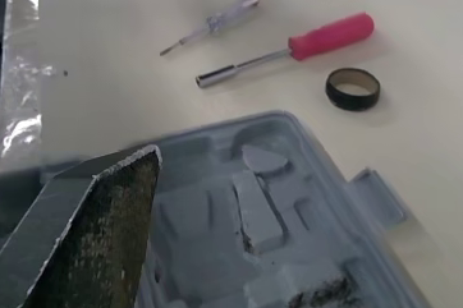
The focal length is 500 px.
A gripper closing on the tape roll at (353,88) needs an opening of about 4.4 centimeters.
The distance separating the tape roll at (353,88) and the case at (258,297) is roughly 20.2 centimeters.
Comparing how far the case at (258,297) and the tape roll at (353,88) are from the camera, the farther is the tape roll.
